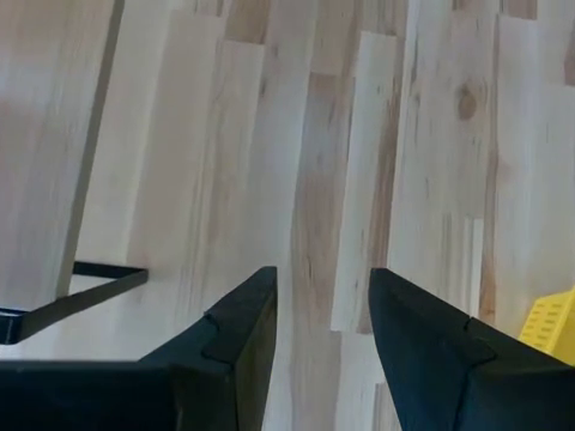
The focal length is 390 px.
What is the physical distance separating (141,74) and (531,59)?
0.377 metres

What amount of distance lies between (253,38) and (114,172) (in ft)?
0.576

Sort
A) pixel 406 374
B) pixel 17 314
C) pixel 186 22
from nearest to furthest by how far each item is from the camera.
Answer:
pixel 406 374 < pixel 17 314 < pixel 186 22

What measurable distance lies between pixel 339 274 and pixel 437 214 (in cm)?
10.7

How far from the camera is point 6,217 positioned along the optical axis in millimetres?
184

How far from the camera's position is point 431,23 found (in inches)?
14.88

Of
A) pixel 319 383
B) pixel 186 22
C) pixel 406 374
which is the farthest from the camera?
pixel 186 22

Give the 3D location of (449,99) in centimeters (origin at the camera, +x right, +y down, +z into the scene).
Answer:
(15.6, -11.1, 36.9)

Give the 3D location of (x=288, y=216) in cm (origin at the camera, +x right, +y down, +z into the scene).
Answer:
(0.1, 0.1, 34.4)

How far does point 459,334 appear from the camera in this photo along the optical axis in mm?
67

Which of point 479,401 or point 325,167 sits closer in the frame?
point 479,401

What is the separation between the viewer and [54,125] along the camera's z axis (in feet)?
0.630

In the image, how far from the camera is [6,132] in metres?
0.190

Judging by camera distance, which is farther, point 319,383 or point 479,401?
point 319,383

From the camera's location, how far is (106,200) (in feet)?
1.095

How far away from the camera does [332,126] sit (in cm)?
35.7

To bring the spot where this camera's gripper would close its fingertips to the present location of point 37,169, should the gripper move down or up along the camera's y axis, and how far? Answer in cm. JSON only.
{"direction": "up", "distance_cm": 4.2}

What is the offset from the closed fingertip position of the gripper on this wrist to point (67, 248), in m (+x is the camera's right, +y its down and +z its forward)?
(-0.118, -0.004, 0.078)

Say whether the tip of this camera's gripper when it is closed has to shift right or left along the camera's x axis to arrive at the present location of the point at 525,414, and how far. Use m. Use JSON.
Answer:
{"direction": "right", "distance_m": 0.017}

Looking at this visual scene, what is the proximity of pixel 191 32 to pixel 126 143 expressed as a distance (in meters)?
0.118

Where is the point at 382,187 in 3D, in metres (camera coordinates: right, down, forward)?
(0.087, -0.026, 0.353)

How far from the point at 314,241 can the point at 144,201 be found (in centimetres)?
15.1

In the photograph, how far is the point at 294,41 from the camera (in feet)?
1.198

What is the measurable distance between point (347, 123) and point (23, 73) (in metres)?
0.250

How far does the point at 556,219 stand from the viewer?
362 millimetres

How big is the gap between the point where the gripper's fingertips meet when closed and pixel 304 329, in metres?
0.237
